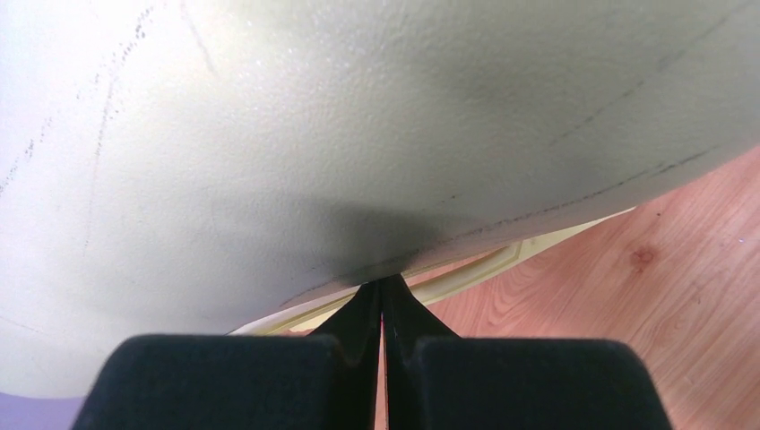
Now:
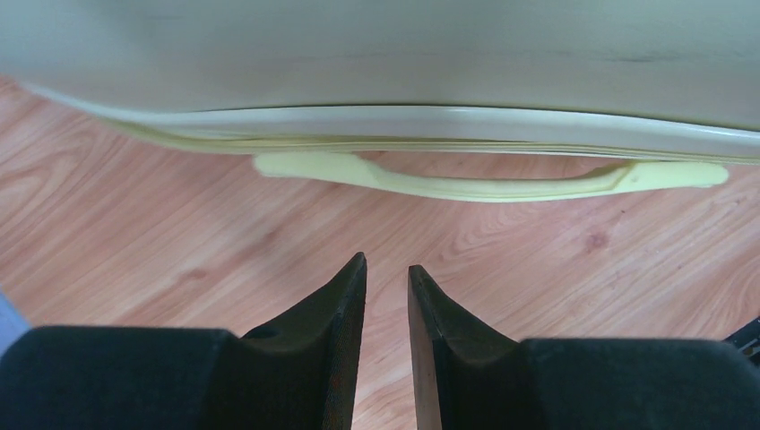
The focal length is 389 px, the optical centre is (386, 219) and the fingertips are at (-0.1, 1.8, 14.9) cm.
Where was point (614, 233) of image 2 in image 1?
[661, 240]
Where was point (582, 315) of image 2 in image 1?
[673, 343]
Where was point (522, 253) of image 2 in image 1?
[564, 296]
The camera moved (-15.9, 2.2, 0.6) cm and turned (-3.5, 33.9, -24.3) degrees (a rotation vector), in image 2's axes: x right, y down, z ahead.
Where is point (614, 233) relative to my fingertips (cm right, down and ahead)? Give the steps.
In image 1: (661, 240)
Lens distortion: small
Without the rotation = (661, 240) rotated by (3.5, -33.9, 24.3) degrees = (379, 262)
Shift in x = 379 - 614 = -235 px
Pixels from centre = 379 - 386 = -7 px
Depth = (focal length * move right - pixels from centre * move ahead) / shift = (389 * (-15.9) - (-7) * 0.6) / (-235) = (-6185.1 - (-4.2)) / (-235) = -6180.9 / (-235) = 26.3 cm
Right of the camera: about 15.6 cm
Down from the camera: about 1.0 cm
From the fingertips = (right, down, depth) - fingertips = (15.6, 1.0, 26.3) - (-0.1, 1.8, 14.9) = (15.7, -0.8, 11.4) cm
Between the fingers? no
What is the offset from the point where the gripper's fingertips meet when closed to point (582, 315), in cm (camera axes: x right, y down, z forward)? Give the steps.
In image 1: (673, 343)
Lens distortion: small
Without the rotation = (673, 343) rotated by (3.5, -33.9, 24.3) degrees = (352, 343)
Shift in x = 352 - 582 = -230 px
Pixels from centre = 352 - 386 = -34 px
Depth = (focal length * move right - pixels from centre * move ahead) / shift = (389 * (-15.9) - (-34) * 0.6) / (-230) = (-6185.1 - (-20.4)) / (-230) = -6164.7 / (-230) = 26.8 cm
Right of the camera = (x - centre x) * depth / focal length = (582 - 386) * 26.8 / 389 = 13.5 cm
Down from the camera = (y - centre y) * depth / focal length = (315 - 219) * 26.8 / 389 = 6.6 cm
From the fingertips = (right, down, depth) - fingertips = (13.5, 6.6, 26.8) - (-0.1, 1.8, 14.9) = (13.6, 4.8, 11.9) cm
Between the fingers? no
